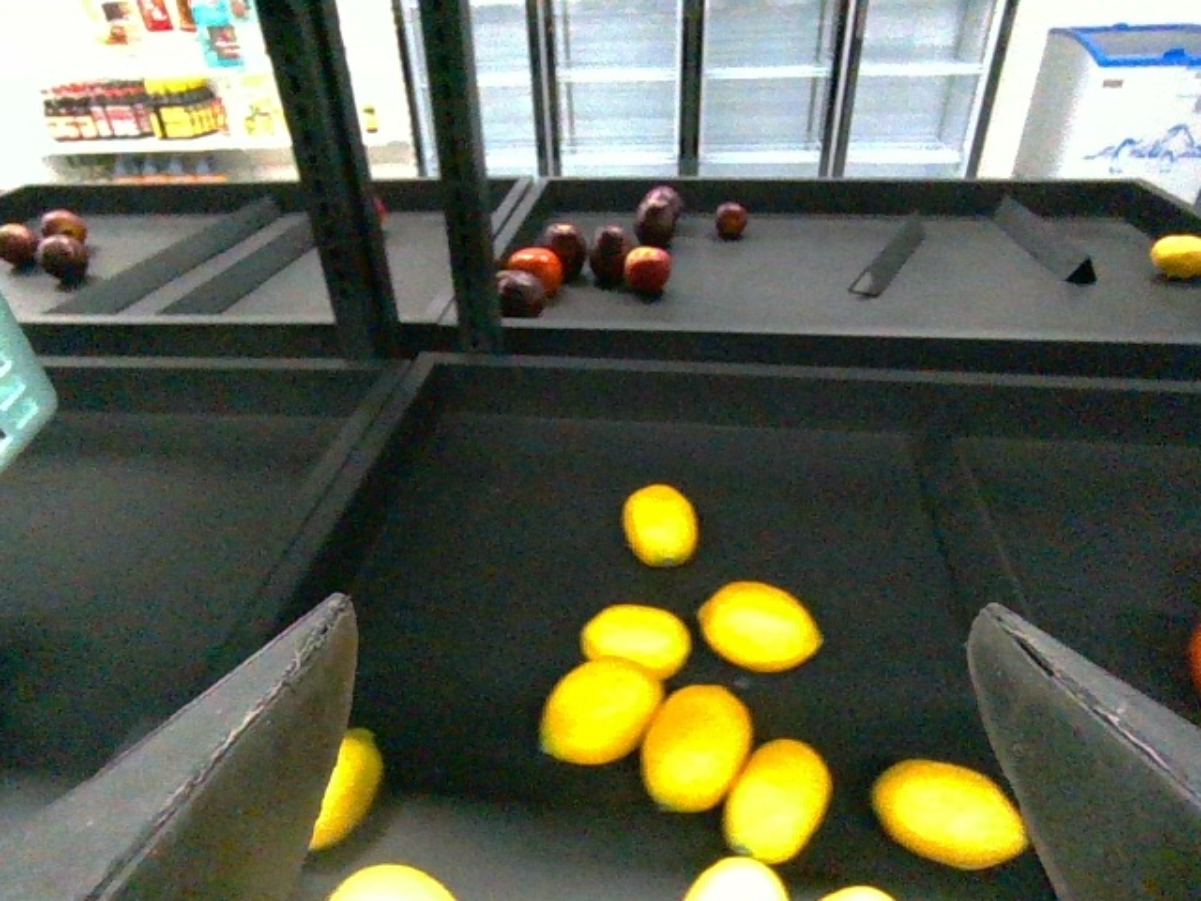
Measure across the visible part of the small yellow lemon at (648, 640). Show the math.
Real size ≈ 8.1 cm
Edge pixels: (590, 623), (689, 652)
Size in the image = √((689 - 590)² + (652 - 623)²) = 103 px
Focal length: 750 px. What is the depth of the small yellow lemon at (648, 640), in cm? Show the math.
Depth = focal length · real size / size in the image = 750 · 8.1 / 103 = 59.0 cm
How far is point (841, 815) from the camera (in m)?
0.495
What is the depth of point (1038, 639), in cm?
8.8
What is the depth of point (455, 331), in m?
0.909
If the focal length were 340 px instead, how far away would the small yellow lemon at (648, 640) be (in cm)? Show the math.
Depth = focal length · real size / size in the image = 340 · 8.1 / 103 = 26.7 cm
